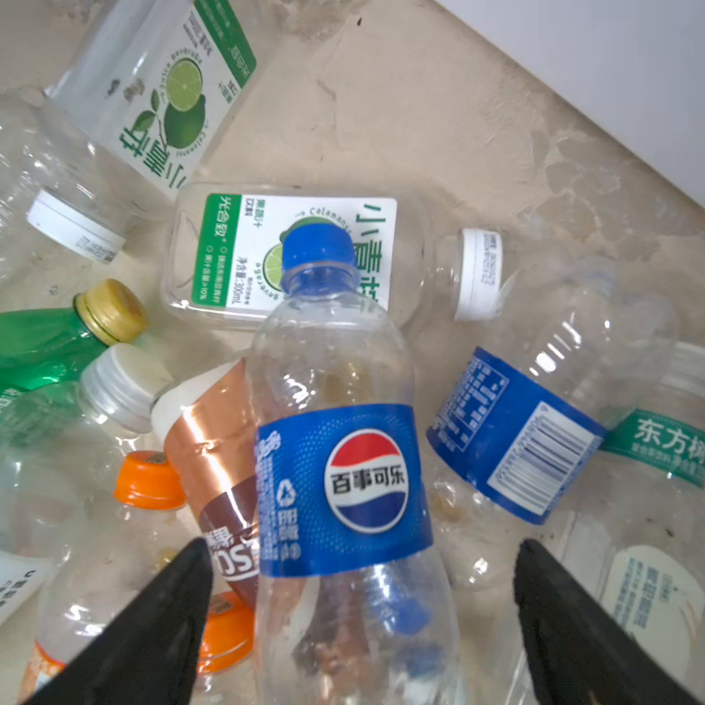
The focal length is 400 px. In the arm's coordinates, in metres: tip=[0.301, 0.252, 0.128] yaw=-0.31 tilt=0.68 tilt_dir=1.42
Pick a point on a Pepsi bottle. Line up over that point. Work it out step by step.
Pepsi bottle: pixel (344, 489)
Spot straight below the gripper: (366, 558)
Gap right in the image ≈ -0.005 m
Gap up in the image ≈ 0.017 m
Image right, in the arm's axes = (cos(yaw), sin(yaw)) = (cos(-0.31), sin(-0.31)) = (0.952, -0.305)
Image up, in the arm's axes = (-sin(yaw), cos(yaw)) = (0.305, 0.952)
Move = gap right · image right + gap up · image up = -0.005 · (0.952, -0.305) + 0.017 · (0.305, 0.952) = (0.000, 0.018) m
Goal = tip + move = (0.301, 0.252) + (0.000, 0.018) = (0.301, 0.270) m
Length of the move = √(0.000² + 0.018²) = 0.018 m
Lined up before the move (within 0.02 m)? 0.018 < 0.02, so yes
